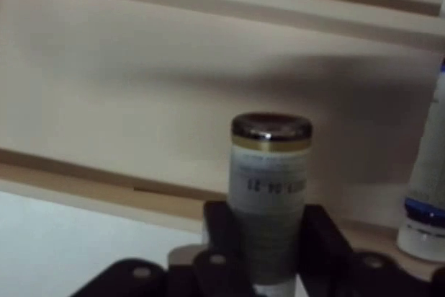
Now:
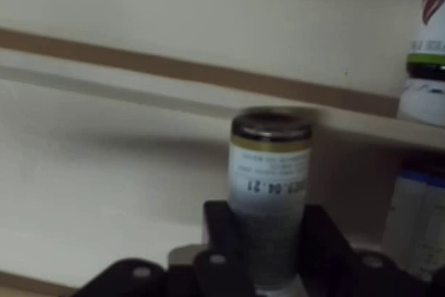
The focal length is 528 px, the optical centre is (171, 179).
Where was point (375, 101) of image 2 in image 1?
[421, 0]
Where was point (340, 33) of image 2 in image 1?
out of view
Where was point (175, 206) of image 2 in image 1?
[237, 105]
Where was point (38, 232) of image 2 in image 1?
[116, 131]
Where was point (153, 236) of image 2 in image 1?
[217, 133]
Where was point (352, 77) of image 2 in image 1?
out of view
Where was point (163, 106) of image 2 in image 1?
[229, 14]
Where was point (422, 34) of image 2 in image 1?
out of view
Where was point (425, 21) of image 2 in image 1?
out of view
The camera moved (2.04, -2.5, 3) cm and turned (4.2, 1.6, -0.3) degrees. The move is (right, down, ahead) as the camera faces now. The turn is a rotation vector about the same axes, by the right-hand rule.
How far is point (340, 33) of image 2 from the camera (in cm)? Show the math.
Same point in image 1: out of view, so can't triangulate
Depth by eye ≈ 18.3 cm
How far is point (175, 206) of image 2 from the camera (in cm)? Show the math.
Same point in image 1: (237, 105)
Lens distortion: small
With the camera's turn undone = (237, 105) rotated by (-4.2, -1.6, 0.3) degrees = (222, 145)
Disparity in y = 145 − 206 = -61 px
Pixels from centre = 145 − 179 = -34 px
Depth = (focal length × move down − pixels from centre × move ahead) / disparity = (528 × (-2.5) − (-34) × 3) / (-61) = (-1320 − (-102)) / (-61) = -1218 / (-61) = 20.0 cm
